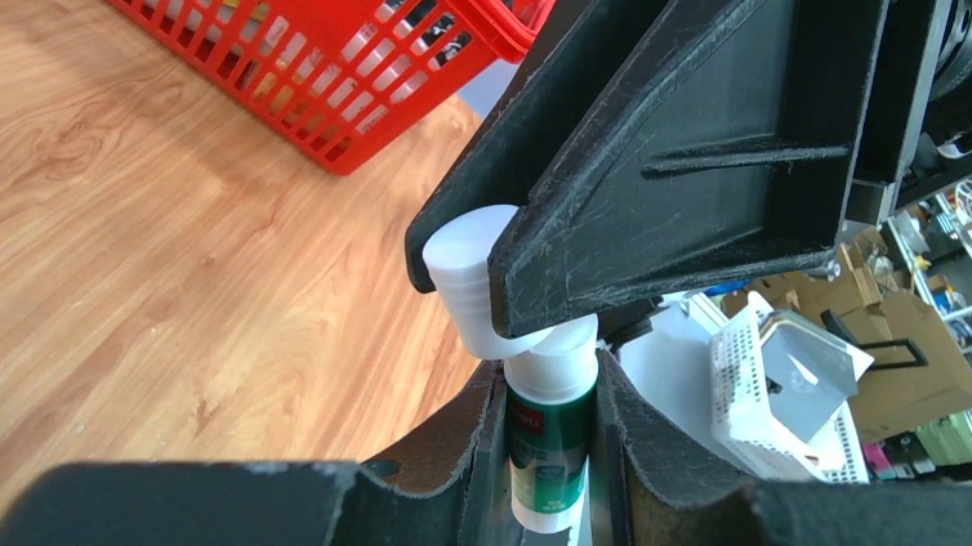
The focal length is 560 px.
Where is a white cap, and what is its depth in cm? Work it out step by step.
Pixel: (460, 242)
Endpoints: (464, 214), (502, 357)
Apparent size = √((502 − 464)² + (357 − 214)²) = 148 px
Real size ≈ 2.6 cm
Distance = focal length × real size ÷ apparent size = 560 × 2.6 ÷ 148 = 9.8 cm
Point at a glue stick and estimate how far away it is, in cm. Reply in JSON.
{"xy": [552, 371], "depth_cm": 10.7}
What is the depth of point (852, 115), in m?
0.108
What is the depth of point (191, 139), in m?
0.425
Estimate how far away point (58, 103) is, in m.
0.367
